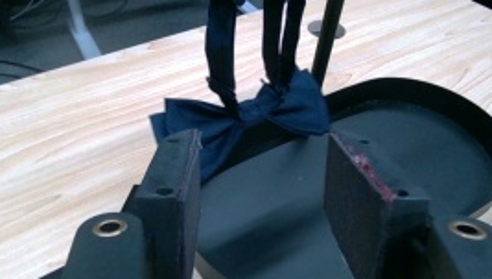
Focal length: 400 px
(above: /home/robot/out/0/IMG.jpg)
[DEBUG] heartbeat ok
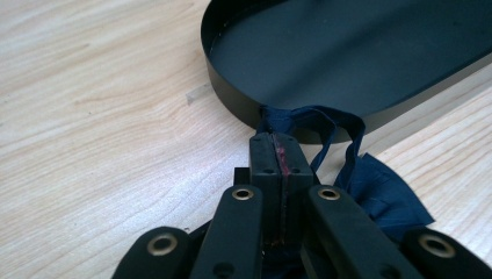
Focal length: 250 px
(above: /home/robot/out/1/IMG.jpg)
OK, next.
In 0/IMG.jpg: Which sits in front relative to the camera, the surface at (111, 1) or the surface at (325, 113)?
The surface at (325, 113)
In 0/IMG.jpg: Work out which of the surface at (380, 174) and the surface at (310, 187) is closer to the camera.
The surface at (380, 174)
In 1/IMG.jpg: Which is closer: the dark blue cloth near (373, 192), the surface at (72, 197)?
The dark blue cloth near (373, 192)
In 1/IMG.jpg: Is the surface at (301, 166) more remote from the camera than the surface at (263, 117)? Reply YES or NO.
NO
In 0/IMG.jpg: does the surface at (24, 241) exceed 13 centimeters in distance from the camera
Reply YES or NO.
YES
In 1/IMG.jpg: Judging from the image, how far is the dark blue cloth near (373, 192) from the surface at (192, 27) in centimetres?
Roughly 18.9 centimeters
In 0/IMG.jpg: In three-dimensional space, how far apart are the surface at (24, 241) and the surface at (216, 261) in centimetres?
Roughly 14.3 centimeters
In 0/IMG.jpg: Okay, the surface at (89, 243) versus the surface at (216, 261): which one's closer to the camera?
The surface at (89, 243)
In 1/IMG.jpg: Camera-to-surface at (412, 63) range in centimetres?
Roughly 18.9 centimeters
